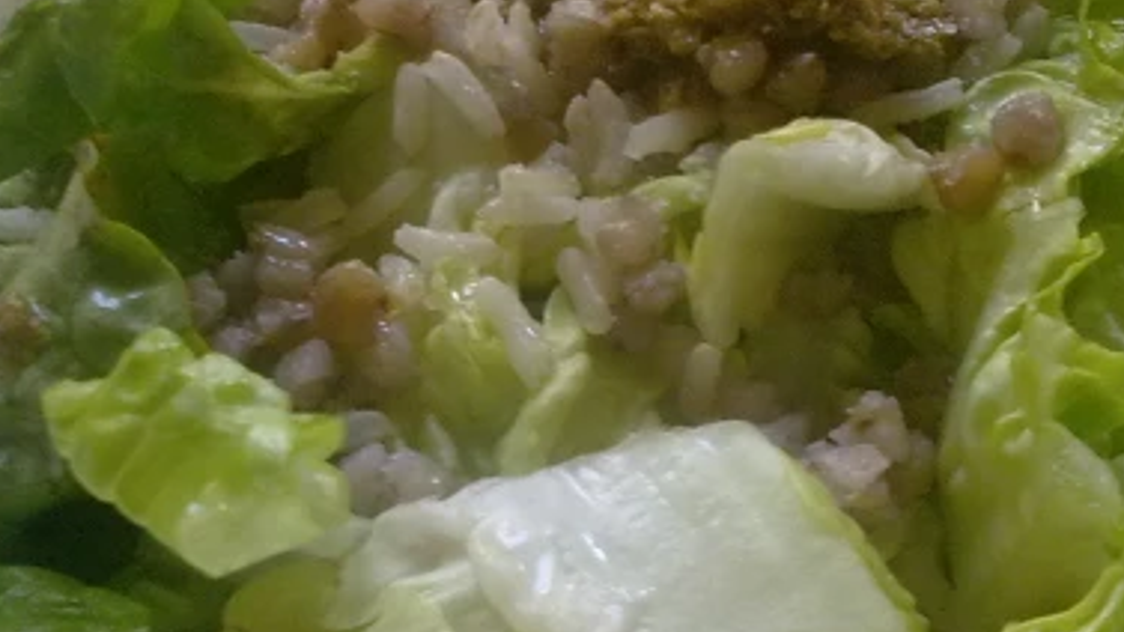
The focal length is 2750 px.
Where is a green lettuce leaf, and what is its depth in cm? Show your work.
Position in the image: (621, 573)
Edge pixels: (335, 603), (878, 555)
Size in the image = sqrt((878 - 335)^2 + (603 - 555)^2) = 545 px
Actual size ≈ 5.4 cm
Distance = focal length * actual size / size in the image = 2750 * 5.4 / 545 = 27.2 cm
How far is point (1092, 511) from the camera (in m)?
0.28
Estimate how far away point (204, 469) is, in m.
0.28
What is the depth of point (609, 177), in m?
0.32
